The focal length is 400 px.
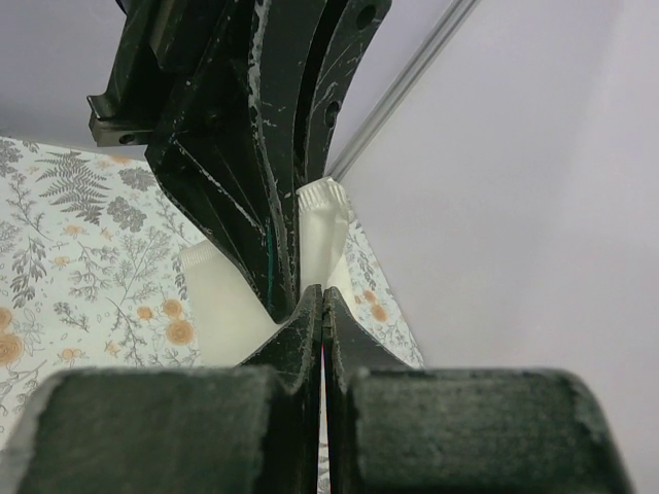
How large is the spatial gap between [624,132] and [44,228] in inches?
32.69

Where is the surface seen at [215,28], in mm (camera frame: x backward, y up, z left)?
(-115, 63, 32)

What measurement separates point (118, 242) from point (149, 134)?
523mm

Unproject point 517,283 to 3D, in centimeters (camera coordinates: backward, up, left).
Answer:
(-67.7, -5.9, -32.0)

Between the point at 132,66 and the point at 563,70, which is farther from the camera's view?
the point at 563,70

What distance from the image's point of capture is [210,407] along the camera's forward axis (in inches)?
1.27

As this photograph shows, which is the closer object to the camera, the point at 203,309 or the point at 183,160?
the point at 183,160

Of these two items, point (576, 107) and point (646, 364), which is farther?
point (576, 107)

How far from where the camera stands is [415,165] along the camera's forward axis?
0.85 meters

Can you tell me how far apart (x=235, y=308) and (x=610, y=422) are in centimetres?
62.7

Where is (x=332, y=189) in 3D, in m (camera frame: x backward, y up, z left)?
(-0.136, 0.020, -0.001)

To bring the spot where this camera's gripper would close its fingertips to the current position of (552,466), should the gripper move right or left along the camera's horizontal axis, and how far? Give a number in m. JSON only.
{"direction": "right", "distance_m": 0.019}

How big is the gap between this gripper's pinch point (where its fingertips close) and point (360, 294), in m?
0.69

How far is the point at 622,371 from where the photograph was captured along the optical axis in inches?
21.89

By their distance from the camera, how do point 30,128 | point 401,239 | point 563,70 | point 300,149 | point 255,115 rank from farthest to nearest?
point 401,239 → point 30,128 → point 563,70 → point 300,149 → point 255,115

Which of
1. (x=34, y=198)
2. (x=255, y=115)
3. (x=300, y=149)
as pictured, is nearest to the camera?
(x=255, y=115)

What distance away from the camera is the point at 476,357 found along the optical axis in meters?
0.73

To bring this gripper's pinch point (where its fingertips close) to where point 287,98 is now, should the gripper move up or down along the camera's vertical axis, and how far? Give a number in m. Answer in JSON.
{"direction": "up", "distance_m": 0.064}

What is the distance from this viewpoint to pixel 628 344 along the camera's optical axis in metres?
0.55

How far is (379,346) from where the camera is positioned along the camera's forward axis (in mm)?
91

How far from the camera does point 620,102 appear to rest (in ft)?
1.87

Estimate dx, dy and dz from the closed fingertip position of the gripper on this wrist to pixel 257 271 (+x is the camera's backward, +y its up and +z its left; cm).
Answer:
(-1.0, 0.9, 2.5)

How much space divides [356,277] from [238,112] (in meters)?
0.73

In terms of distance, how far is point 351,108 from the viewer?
892 millimetres

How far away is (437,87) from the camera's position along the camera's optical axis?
816 mm

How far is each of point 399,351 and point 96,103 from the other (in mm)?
732

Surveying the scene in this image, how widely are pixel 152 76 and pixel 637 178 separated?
640mm
